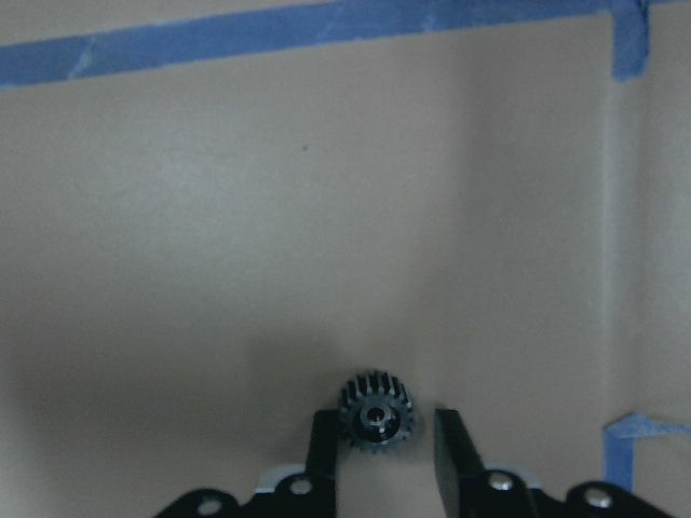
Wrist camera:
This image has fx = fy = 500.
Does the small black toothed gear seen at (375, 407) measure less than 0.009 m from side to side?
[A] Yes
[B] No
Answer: B
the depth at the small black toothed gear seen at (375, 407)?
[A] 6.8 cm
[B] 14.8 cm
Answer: B
